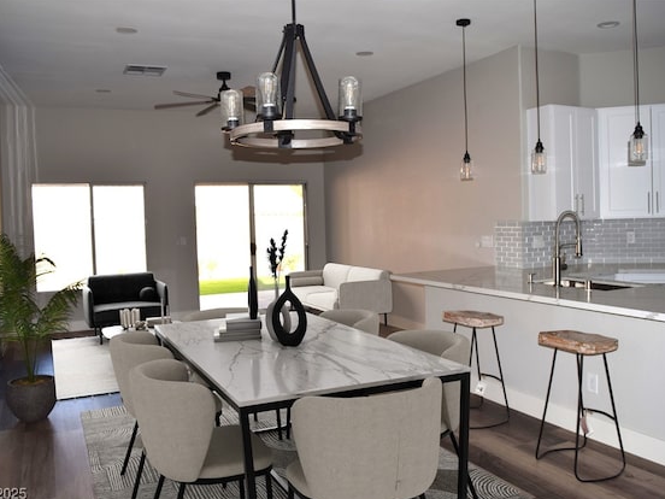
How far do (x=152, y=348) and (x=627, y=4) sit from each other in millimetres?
4327

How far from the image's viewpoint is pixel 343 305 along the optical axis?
768 cm

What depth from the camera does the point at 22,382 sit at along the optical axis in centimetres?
498

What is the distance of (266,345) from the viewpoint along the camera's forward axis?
3445 mm

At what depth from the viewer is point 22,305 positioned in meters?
4.95

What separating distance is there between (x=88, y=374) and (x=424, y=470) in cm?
482

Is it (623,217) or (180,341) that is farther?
(623,217)

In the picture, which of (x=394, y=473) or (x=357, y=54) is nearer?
(x=394, y=473)

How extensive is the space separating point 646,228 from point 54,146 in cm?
752

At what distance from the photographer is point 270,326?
138 inches

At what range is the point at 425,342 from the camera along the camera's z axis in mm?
3542

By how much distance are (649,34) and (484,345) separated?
3.27m

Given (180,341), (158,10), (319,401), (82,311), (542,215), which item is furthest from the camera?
(82,311)

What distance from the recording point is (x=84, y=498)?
3534 mm

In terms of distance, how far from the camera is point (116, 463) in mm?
4018

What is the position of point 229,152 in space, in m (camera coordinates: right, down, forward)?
(-1.58, -1.49, 9.93)

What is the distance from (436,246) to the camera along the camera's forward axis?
758 centimetres

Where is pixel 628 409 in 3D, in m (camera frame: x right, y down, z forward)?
(1.80, 0.97, 3.89)

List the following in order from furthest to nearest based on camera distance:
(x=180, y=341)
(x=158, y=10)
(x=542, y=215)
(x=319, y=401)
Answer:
(x=542, y=215) → (x=158, y=10) → (x=180, y=341) → (x=319, y=401)

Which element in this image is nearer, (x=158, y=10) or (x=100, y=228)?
(x=158, y=10)

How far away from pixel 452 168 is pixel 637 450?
4.03 meters

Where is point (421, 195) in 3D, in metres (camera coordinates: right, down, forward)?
(1.09, -0.66, 7.88)

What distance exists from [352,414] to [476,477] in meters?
1.67
